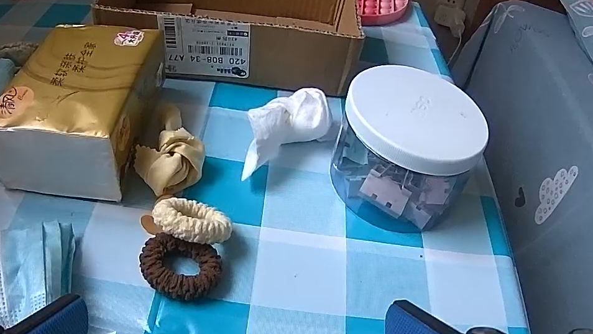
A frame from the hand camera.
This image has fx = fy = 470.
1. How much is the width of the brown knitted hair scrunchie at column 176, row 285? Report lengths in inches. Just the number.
1.9
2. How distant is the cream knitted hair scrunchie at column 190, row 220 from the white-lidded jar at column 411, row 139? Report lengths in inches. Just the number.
5.4
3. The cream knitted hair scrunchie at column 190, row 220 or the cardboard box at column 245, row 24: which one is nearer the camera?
cream knitted hair scrunchie
